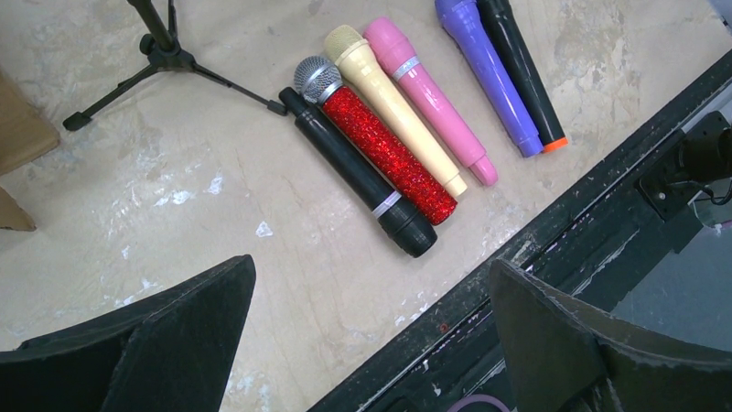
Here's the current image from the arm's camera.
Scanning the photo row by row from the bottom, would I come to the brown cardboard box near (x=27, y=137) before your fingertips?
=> No
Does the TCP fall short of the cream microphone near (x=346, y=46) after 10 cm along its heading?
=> Yes
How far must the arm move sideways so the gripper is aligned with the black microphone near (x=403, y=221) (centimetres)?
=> 2.1 cm to the right
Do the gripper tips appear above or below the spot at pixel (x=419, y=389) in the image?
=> Above
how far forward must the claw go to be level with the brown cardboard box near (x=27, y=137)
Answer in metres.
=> 0.219 m
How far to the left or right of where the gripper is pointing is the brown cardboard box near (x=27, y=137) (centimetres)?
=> 34.8 cm to the left
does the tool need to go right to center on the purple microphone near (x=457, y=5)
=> Yes
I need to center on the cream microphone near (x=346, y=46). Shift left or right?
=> Left
